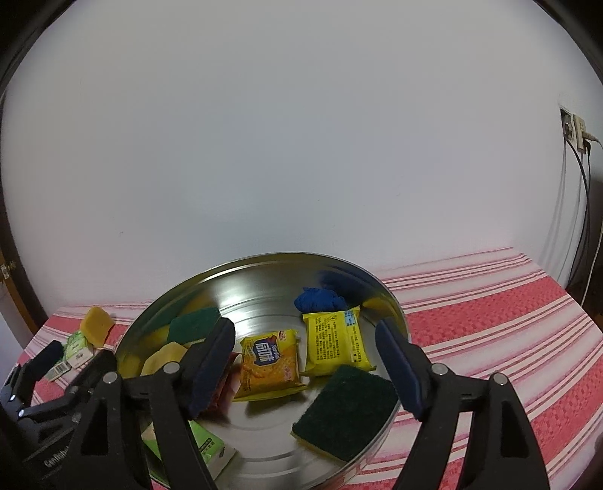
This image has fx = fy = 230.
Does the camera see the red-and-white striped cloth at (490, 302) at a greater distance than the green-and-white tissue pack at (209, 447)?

Yes.

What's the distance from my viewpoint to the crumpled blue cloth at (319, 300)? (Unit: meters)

Depth: 0.255 m.

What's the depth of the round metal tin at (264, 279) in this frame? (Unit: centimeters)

I'd estimate 28.2 cm.

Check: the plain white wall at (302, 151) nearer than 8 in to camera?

No.

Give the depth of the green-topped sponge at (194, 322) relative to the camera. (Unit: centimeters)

The depth is 23.3 cm.

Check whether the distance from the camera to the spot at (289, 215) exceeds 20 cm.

Yes.

